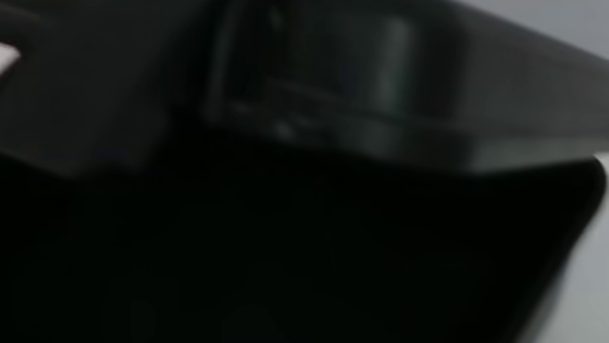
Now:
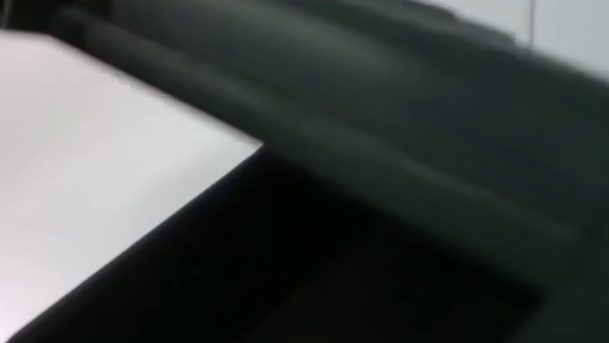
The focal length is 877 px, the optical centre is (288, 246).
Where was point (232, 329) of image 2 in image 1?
[25, 233]
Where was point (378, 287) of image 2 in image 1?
[154, 177]
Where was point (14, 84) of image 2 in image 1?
out of view
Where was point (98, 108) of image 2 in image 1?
out of view
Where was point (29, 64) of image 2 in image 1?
out of view
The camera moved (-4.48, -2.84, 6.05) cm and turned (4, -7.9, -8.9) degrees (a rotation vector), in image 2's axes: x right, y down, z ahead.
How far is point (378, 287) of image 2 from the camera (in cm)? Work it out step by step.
In image 1: (154, 177)
Lens distortion: small
With the camera's turn undone = (154, 177) rotated by (-4, 7.9, 8.9) degrees = (283, 228)
Disparity in x = 283 − 378 = -95 px
Pixels from centre = 283 − 288 = -5 px
Depth = (focal length × move right − pixels from centre × move ahead) / disparity = (877 × (-4.48) − (-5) × 6.05) / (-95) = (-3928.96 − (-30.25)) / (-95) = -3898.71 / (-95) = 41.0 cm
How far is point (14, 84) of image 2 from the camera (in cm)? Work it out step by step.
In image 1: out of view, so can't triangulate
Estimated depth ≈ 58.1 cm
